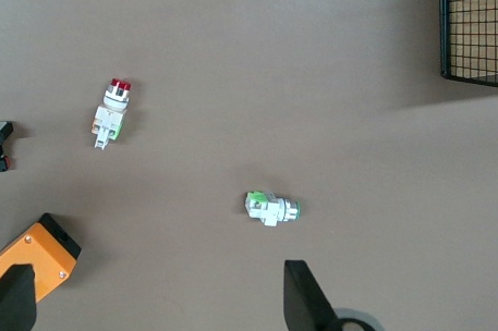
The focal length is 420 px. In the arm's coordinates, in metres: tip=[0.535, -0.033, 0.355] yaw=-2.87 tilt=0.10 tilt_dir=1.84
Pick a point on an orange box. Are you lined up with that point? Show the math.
Orange box: pixel (46, 246)
Spot straight below the gripper: (180, 107)
Offset right in the picture ~ -0.158 m
Offset up in the picture ~ -0.151 m
Picture right, in the arm's axes = (cos(yaw), sin(yaw)) = (cos(-2.87), sin(-2.87)) = (-0.963, -0.268)
Picture up, in the arm's axes = (-sin(yaw), cos(yaw)) = (0.268, -0.963)
Move = offset right * picture right + offset up * picture up = -0.158 * (-0.963, -0.268) + (-0.151) * (0.268, -0.963) = (0.112, 0.188) m
Goal = tip + move = (0.535, -0.033) + (0.112, 0.188) = (0.647, 0.155) m
Distance to move = sqrt(0.112**2 + 0.188**2) = 0.219 m
Lined up (within 0.02 m)? 0.219 >= 0.02, so no
